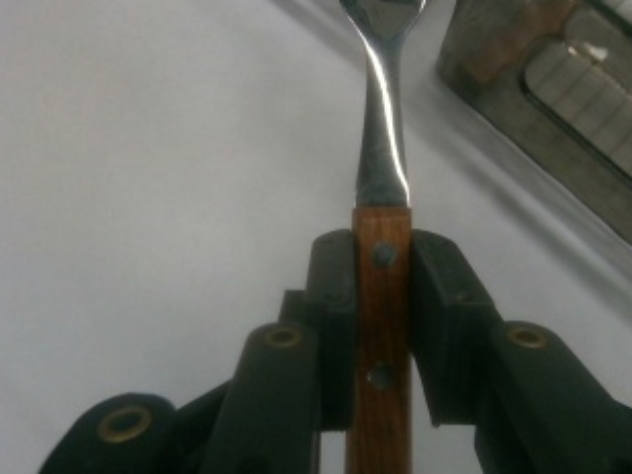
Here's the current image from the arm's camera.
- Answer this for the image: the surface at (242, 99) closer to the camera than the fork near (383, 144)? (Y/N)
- N
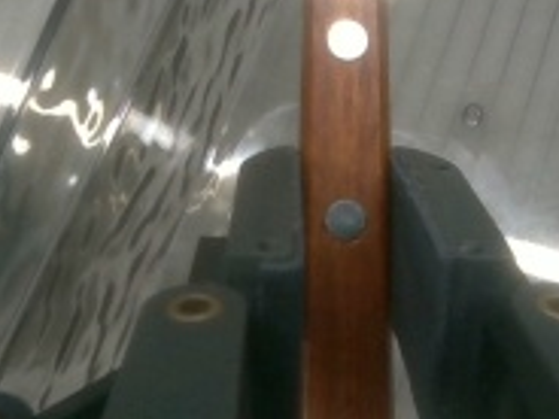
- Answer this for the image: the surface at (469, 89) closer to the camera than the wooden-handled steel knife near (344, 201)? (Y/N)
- N
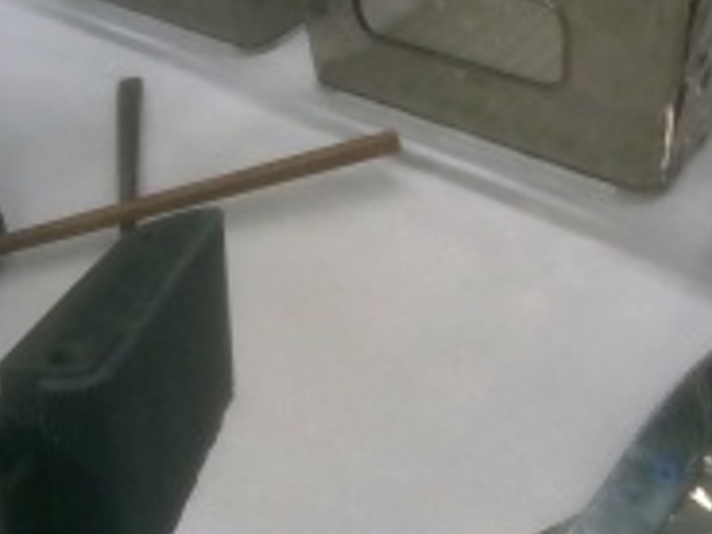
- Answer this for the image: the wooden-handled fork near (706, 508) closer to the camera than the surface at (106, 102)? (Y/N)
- Y
